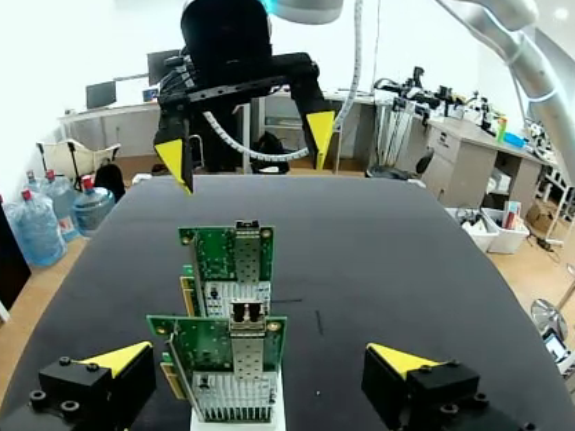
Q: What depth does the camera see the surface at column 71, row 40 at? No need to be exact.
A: 1.8 m
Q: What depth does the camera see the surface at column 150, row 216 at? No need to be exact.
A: 0.5 m
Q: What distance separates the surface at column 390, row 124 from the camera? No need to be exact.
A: 2.4 m
